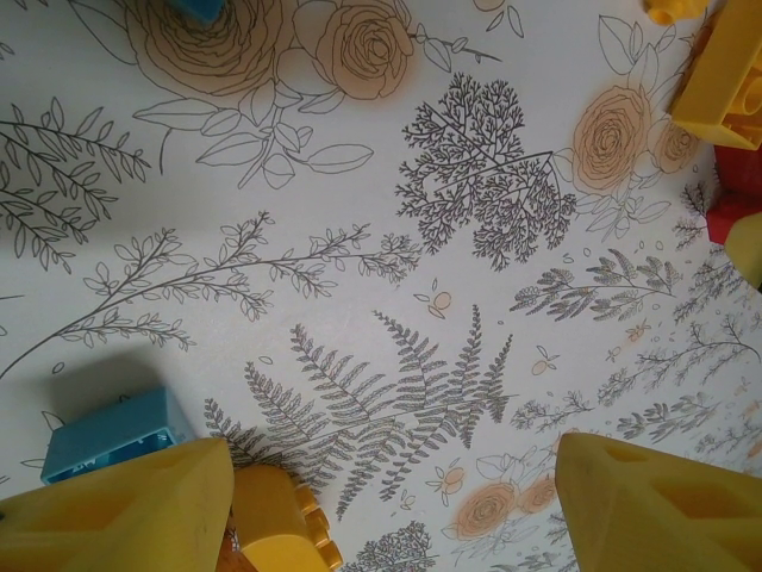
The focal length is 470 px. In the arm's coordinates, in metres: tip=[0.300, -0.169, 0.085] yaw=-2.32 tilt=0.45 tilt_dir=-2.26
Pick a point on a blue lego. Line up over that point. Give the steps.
Blue lego: pixel (147, 423)
Where the gripper would land: (297, 311)
Error right in the image ≈ -0.049 m
Error up in the image ≈ -0.014 m
Image right, in the arm's axes = (cos(yaw), sin(yaw)) = (cos(-2.32), sin(-2.32)) = (-0.681, -0.732)
Image up, in the arm's axes = (-sin(yaw), cos(yaw)) = (0.732, -0.681)
Move = error right · image right + error up · image up = -0.049 · (-0.681, -0.732) + (-0.014) · (0.732, -0.681) = (0.023, 0.045) m
Target = tip + move = (0.300, -0.169) + (0.023, 0.045) = (0.323, -0.124) m
Distance to move = √(0.023² + 0.045²) = 0.051 m
Lined up before moving (within 0.02 m)? 0.051 ≥ 0.02, so no
